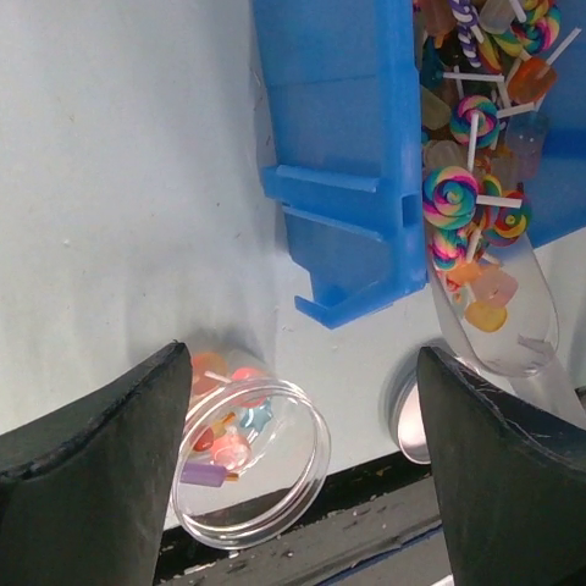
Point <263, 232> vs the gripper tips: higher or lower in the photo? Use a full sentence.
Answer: Point <263, 232> is higher in the photo.
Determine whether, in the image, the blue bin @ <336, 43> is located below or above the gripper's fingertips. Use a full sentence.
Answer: In the image, the blue bin @ <336, 43> is above the gripper's fingertips.
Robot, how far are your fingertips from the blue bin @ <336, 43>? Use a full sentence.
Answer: The distance from the fingertips to the blue bin @ <336, 43> is 12.0 cm.
